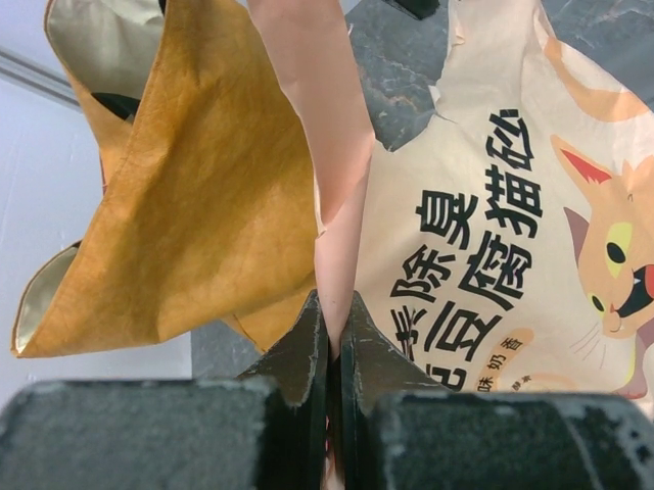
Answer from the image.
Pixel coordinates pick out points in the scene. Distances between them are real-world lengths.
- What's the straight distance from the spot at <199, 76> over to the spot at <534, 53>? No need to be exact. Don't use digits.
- seven inches
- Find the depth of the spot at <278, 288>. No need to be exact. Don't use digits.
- fourteen inches
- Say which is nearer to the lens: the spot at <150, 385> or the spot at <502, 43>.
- the spot at <150, 385>
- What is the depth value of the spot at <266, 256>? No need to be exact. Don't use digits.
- fourteen inches
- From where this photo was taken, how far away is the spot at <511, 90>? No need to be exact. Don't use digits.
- eight inches
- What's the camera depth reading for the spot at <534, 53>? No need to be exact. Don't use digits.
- eight inches
